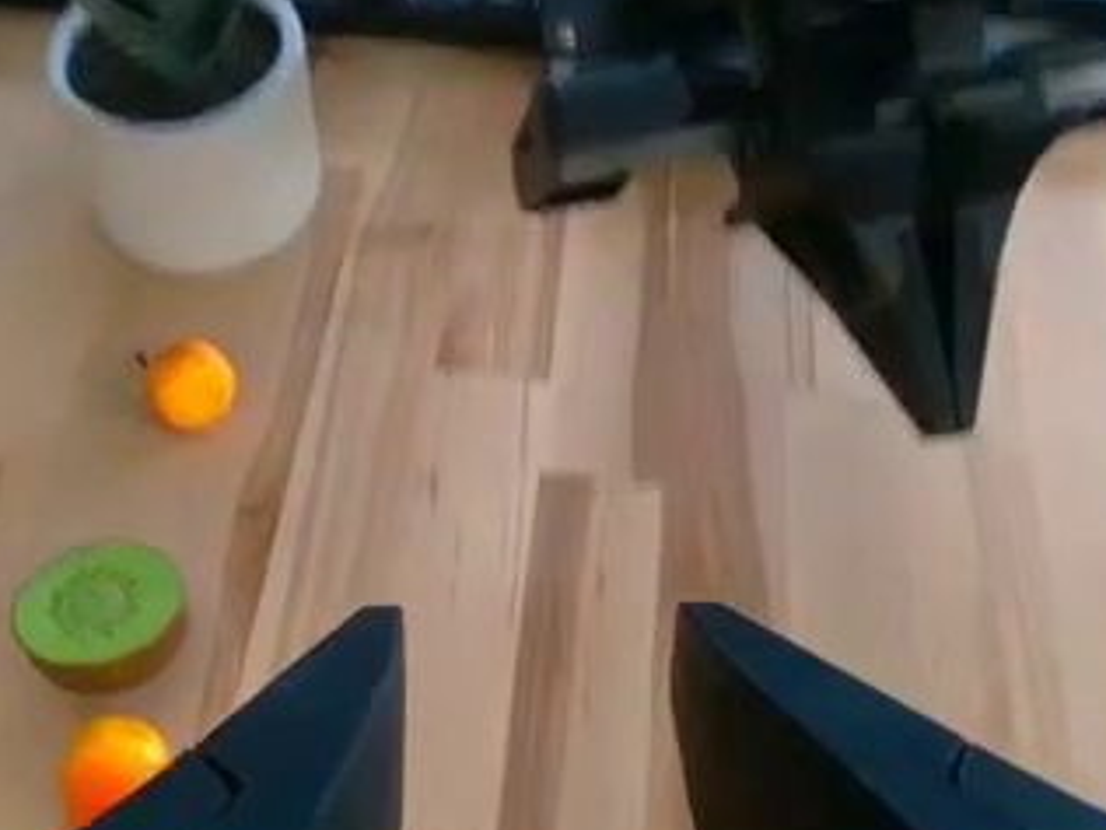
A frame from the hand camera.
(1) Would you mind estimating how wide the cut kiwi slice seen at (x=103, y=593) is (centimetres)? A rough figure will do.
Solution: 5 centimetres
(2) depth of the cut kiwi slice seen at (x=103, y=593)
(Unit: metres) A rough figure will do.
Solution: 0.35 metres
